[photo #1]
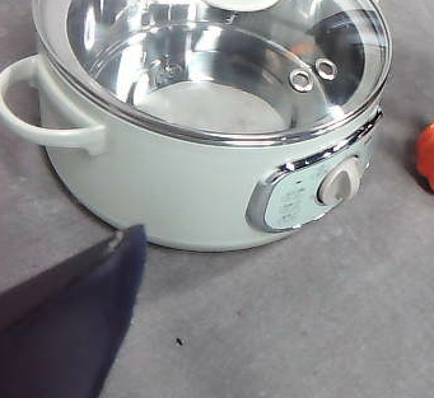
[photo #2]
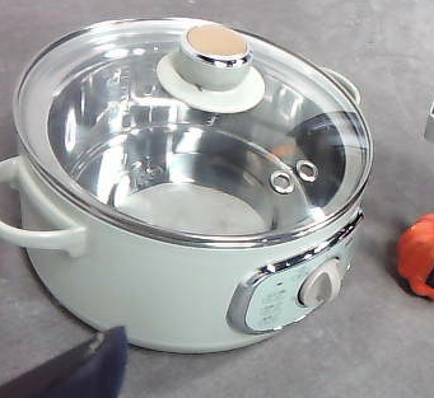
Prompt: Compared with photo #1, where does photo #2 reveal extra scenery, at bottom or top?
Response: top

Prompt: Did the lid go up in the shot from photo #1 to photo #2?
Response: no

